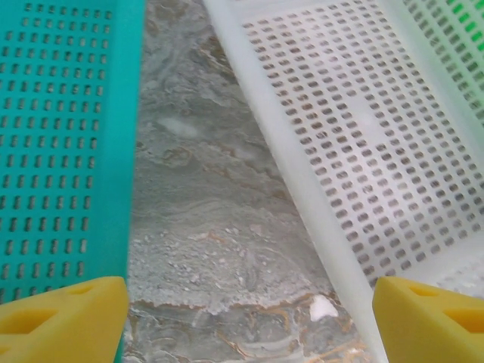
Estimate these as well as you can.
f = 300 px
Prompt: Moving sideways at a steady speed, the teal basket @ x=71, y=52 would exit the picture slowest by heading which way, left or right?
A: left
B: right
Response: B

Prompt: Which side of centre would the white basket @ x=367, y=122 appear on in a copy of this photo wrongly mirrored left-to-right twice, right or left?
A: left
B: right
Response: B

Prompt: Would cropping away the left half of the photo leave the part of the white basket @ x=367, y=122 in it?
A: yes
B: no
Response: A

